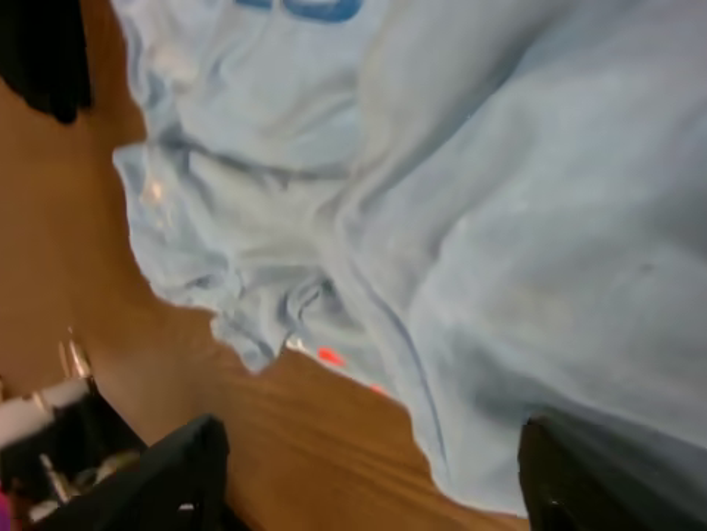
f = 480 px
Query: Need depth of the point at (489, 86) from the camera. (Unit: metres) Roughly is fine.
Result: 0.15 m
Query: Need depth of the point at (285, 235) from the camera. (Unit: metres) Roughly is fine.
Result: 0.26 m
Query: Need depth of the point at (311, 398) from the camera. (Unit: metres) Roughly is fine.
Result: 0.32 m
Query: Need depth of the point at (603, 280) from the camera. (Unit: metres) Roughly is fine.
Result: 0.15 m
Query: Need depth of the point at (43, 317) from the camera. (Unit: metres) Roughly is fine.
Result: 0.86 m
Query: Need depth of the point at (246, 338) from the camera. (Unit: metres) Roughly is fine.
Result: 0.28 m
